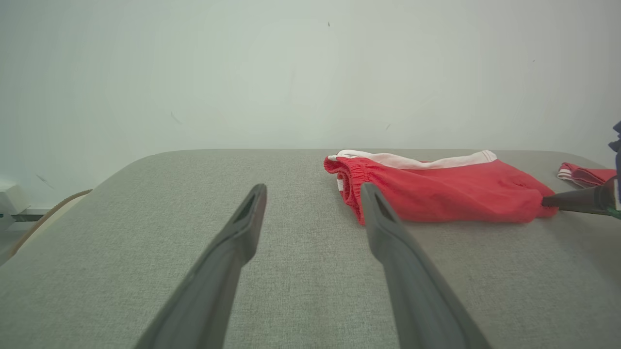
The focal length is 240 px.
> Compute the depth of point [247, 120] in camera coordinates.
64.0 cm.
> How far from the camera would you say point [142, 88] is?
Its depth is about 58.4 cm.
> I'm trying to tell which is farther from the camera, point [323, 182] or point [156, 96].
I'd go with point [156, 96].
